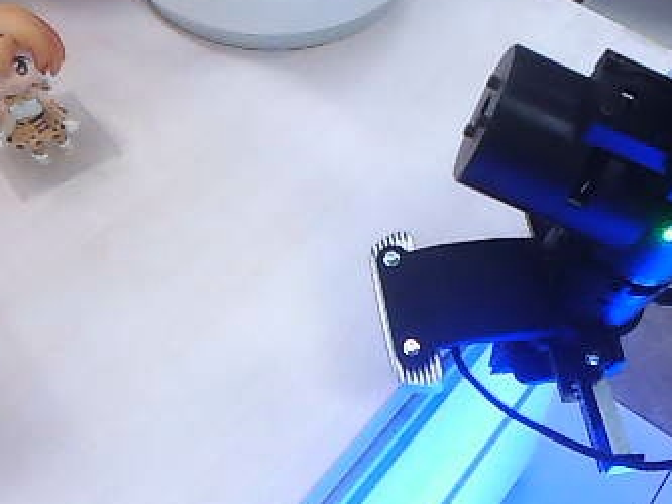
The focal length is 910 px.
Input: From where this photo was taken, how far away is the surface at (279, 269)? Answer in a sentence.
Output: Seen from the camera, the surface at (279, 269) lies at a depth of 52.8 cm.
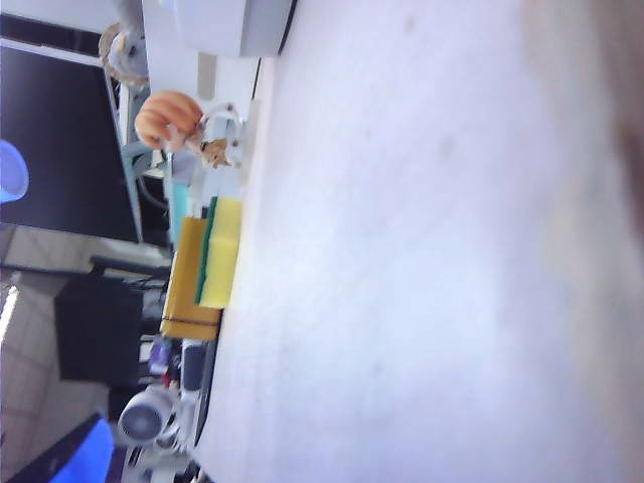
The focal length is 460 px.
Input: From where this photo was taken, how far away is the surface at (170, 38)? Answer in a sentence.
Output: Seen from the camera, the surface at (170, 38) lies at a depth of 49.3 cm.
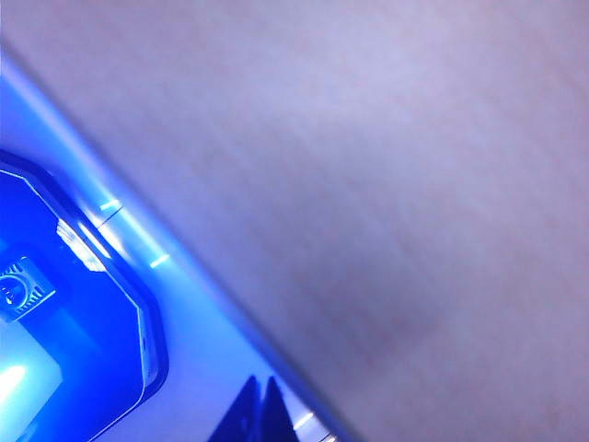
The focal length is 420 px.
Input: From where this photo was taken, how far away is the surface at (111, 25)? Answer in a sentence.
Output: Seen from the camera, the surface at (111, 25) lies at a depth of 4.1 cm.
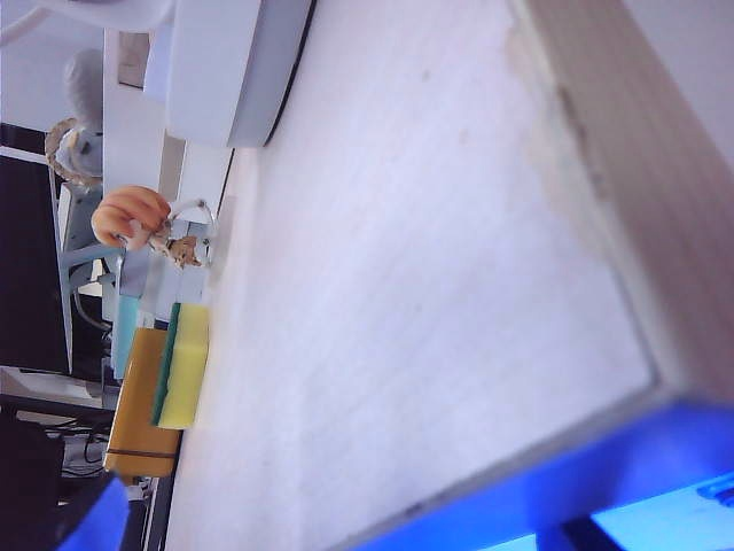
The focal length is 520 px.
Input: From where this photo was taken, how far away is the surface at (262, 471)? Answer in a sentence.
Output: Seen from the camera, the surface at (262, 471) lies at a depth of 15.2 cm.
